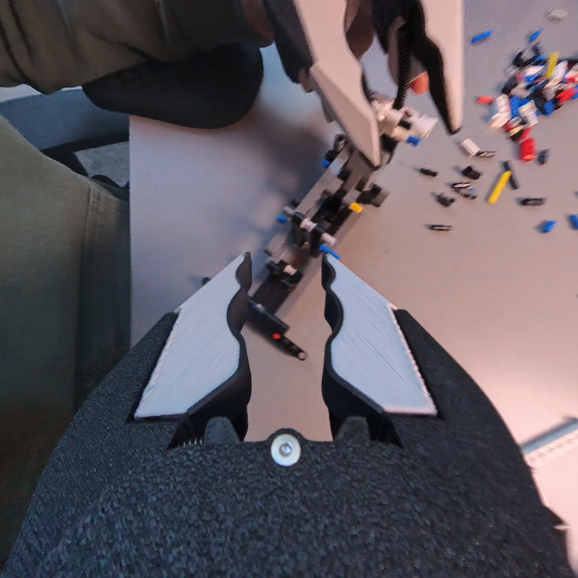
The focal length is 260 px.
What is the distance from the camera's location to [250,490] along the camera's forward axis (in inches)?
1.85

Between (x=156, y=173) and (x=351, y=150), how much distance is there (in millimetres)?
183

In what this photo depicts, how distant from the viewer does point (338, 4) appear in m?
0.130

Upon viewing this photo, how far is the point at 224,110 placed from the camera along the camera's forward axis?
252mm

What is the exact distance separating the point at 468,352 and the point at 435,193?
14.6 cm

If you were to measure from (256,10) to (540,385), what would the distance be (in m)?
0.361

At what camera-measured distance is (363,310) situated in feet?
0.310

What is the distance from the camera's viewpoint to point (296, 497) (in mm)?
46

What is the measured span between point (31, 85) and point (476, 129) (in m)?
0.455

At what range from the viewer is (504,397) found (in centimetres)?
20.5

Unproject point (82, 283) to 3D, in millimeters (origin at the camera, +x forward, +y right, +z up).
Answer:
(204, -161, 5)

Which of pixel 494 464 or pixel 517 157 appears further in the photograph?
pixel 517 157

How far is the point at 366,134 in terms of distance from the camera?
14.3cm

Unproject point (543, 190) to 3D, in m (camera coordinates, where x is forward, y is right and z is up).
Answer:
(0.248, 0.245, 0.096)

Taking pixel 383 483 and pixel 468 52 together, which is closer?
pixel 383 483

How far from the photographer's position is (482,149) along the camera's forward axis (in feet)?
0.848

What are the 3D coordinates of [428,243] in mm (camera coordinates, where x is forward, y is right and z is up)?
(235, 126, 42)

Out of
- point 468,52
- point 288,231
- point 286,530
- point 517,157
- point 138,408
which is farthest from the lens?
point 468,52

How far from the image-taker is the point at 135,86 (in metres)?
0.250

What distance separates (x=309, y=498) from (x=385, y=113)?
0.179 m

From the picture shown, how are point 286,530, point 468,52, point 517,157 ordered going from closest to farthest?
point 286,530 < point 517,157 < point 468,52

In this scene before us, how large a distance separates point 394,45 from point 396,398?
8.11 inches

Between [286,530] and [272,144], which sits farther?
[272,144]
